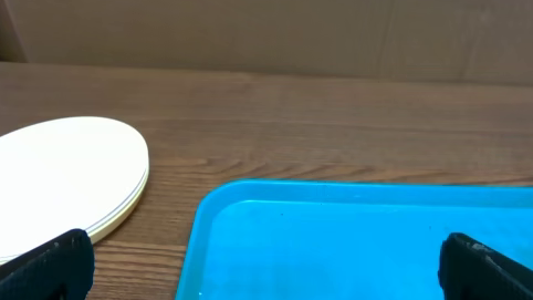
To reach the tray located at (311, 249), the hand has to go right.
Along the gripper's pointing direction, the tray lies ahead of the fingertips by 14.9 centimetres.
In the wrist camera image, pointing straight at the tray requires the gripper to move down.
